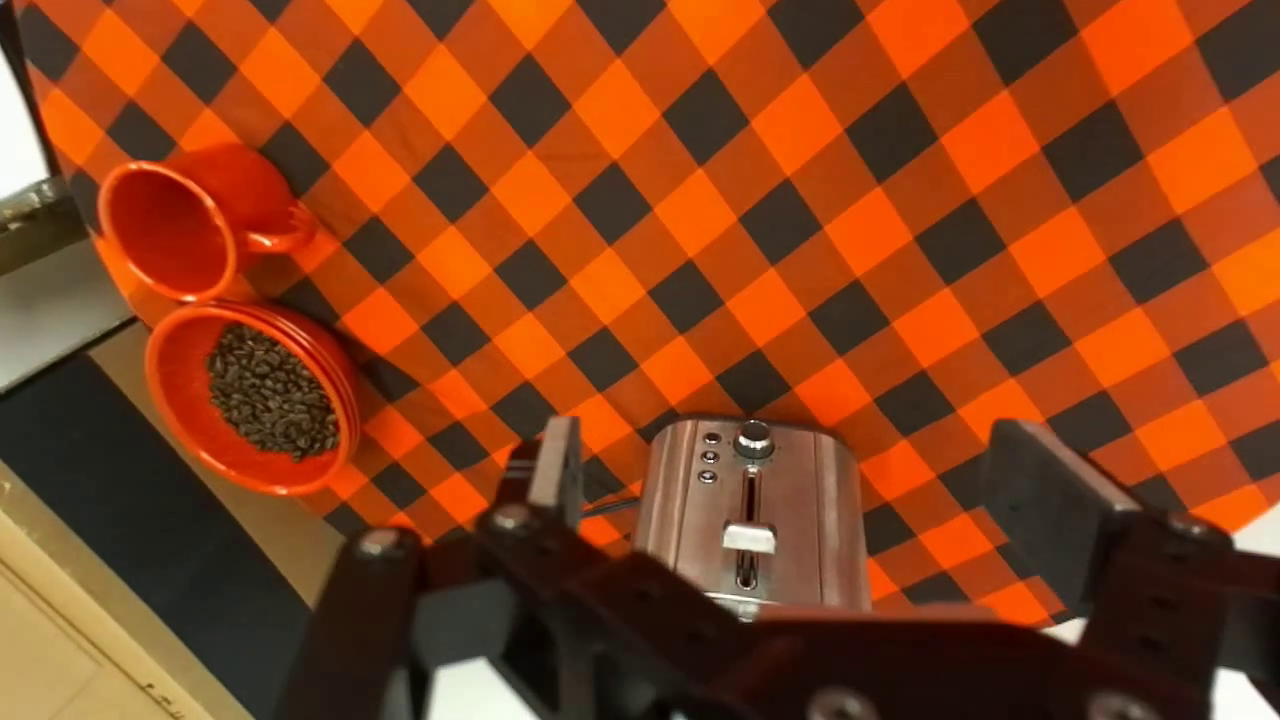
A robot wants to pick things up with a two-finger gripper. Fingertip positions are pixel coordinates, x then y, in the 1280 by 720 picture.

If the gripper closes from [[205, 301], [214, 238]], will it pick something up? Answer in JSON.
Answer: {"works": true}

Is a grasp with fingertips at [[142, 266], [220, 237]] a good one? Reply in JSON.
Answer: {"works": true}

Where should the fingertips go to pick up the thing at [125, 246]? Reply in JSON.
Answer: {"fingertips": [[182, 136], [279, 260]]}

